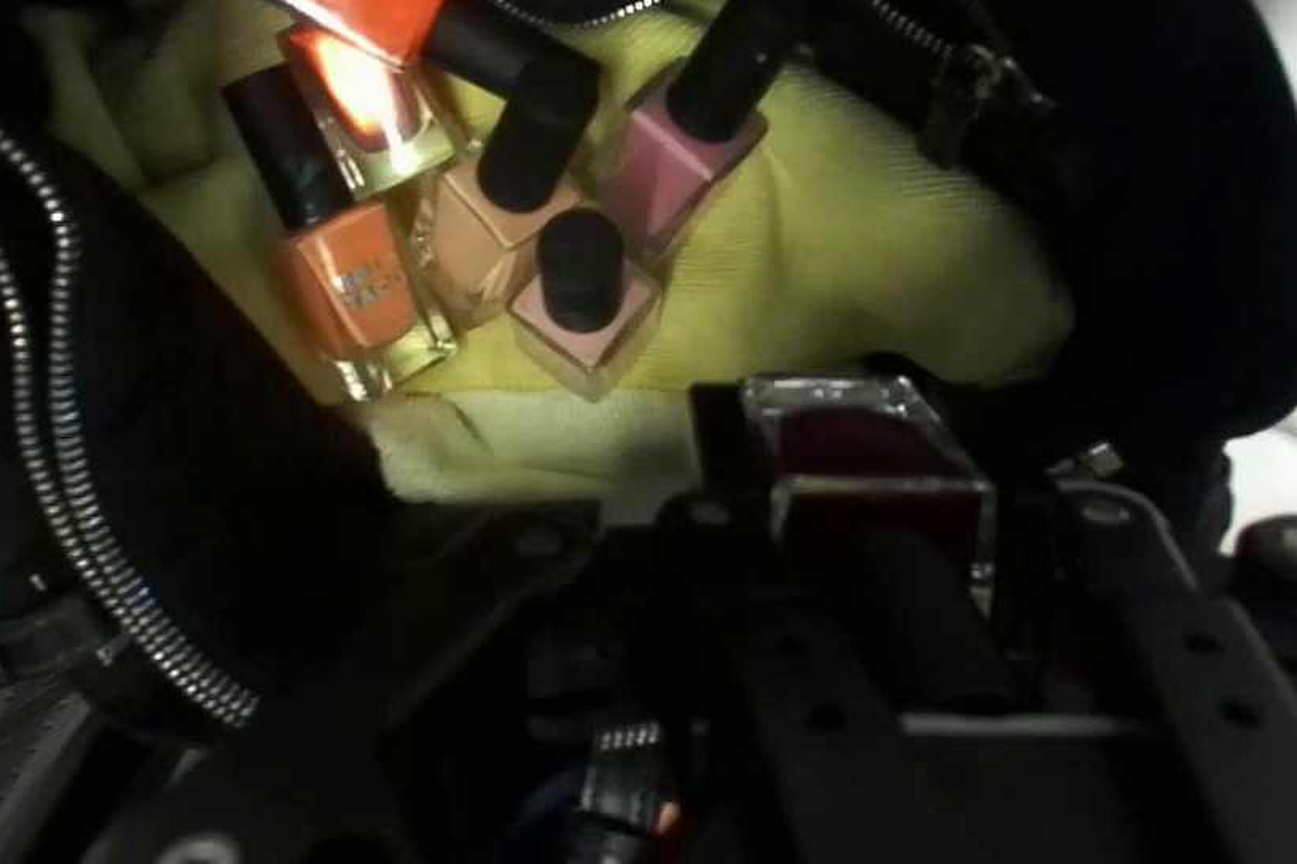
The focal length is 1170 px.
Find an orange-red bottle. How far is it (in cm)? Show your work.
Pixel: (370, 319)
Edge pixels: (243, 79), (401, 379)
Span in pixels = sqrt((401 - 243)^2 + (379 - 79)^2) = 339 px
Physical span ≈ 8.0 cm
Distance from the camera = focal length * physical span / span in pixels = 1170 * 8.0 / 339 = 27.6 cm
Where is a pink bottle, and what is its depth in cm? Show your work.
Pixel: (689, 136)
Edge pixels: (656, 76), (748, 153)
Span in pixels = sqrt((748 - 656)^2 + (153 - 76)^2) = 120 px
Physical span ≈ 2.6 cm
Distance from the camera = focal length * physical span / span in pixels = 1170 * 2.6 / 120 = 25.4 cm
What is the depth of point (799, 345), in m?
0.299
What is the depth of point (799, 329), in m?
0.297
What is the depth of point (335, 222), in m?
0.272
